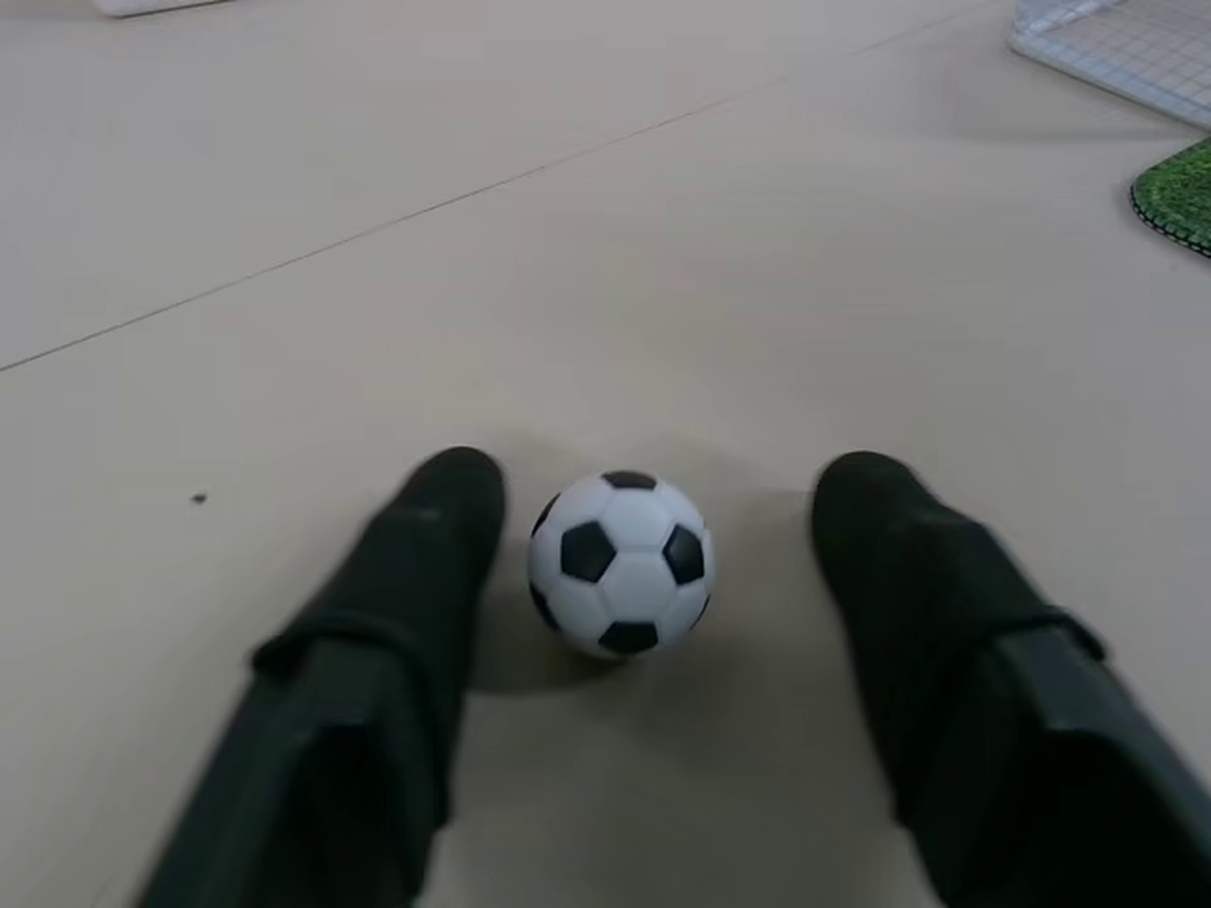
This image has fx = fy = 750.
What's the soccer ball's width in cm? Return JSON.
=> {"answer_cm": 2.3}
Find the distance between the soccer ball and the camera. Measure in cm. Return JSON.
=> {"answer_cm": 8.5}
